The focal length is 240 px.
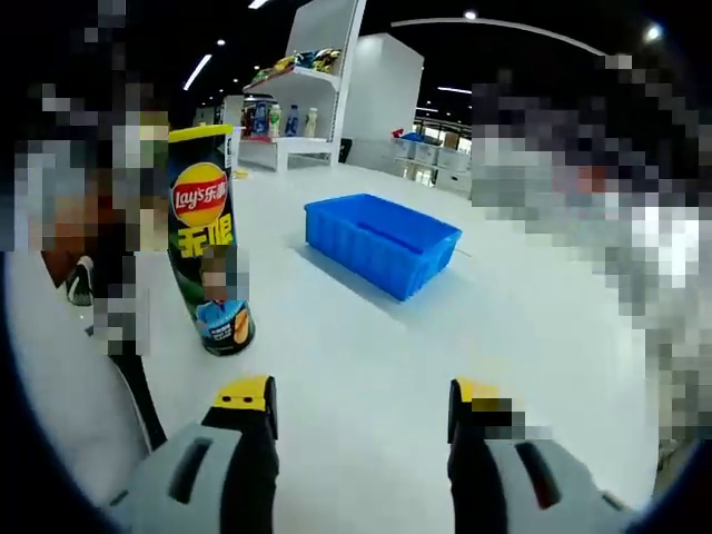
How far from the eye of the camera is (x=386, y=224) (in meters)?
0.470

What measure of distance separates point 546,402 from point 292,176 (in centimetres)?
106.9

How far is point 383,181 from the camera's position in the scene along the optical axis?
1.030 meters

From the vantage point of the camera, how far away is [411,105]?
2.869 metres

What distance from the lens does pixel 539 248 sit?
625 millimetres

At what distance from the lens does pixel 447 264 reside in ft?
1.395

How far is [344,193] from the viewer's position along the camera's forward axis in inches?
29.64

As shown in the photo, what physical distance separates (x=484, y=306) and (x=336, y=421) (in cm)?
27.0

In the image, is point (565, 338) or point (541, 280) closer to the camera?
point (565, 338)

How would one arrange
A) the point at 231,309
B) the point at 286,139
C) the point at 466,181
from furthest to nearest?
the point at 466,181 > the point at 286,139 > the point at 231,309

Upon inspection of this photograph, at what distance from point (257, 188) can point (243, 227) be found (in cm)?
35.7

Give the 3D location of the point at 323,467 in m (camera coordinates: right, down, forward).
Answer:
(-0.034, 0.150, 0.128)

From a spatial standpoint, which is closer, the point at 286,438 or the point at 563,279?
the point at 286,438

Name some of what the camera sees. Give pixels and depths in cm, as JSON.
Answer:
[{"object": "blue box", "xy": [384, 243], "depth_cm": 29.8}, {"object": "chip can", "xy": [209, 239], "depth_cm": 13.9}]

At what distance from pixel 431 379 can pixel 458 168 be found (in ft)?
8.546

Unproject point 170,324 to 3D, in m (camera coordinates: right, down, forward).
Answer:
(-0.242, 0.067, 0.206)

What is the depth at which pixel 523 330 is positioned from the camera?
0.941 feet

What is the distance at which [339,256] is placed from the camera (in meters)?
0.367
